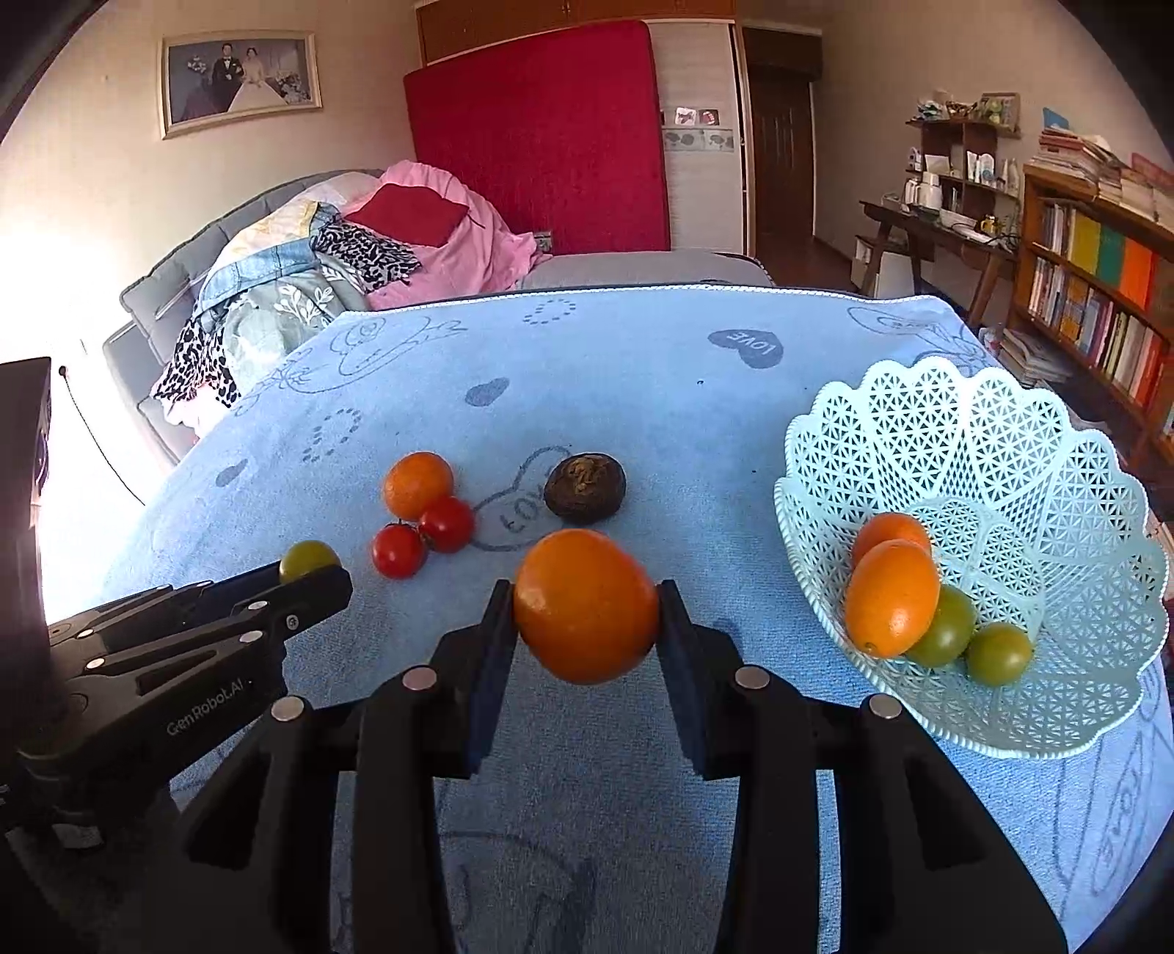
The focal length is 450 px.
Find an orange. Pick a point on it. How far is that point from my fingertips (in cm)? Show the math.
Where the fingertips would meet: at (585, 606), depth: about 12.9 cm
Orange: at (585, 606), depth: about 10.1 cm
Forward = object depth - fingertip depth = 10.1 - 12.9 = -2.8 cm
Right of the fingertips: about 0.0 cm
Down from the fingertips: about -0.8 cm
Straight-line distance = sqrt(forward^2 + right^2 + down^2) = sqrt((-2.8)^2 + 0.0^2 + (-0.8)^2) = 2.9 cm
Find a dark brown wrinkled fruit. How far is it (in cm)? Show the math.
Position in the image: (585, 486)
Opposite edges: (544, 487), (626, 491)
Apparent span = sqrt((626 - 544)^2 + (491 - 487)^2) = 82 px
Physical span: about 4.1 cm
Distance = focal length * physical span / apparent span = 450 * 4.1 / 82 = 22.5 cm
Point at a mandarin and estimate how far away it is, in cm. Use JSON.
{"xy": [419, 485], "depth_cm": 22.3}
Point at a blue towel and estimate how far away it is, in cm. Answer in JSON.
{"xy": [660, 381], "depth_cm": 31.8}
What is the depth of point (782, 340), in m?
0.35
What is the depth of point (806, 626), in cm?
16.8
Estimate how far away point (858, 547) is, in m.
0.17
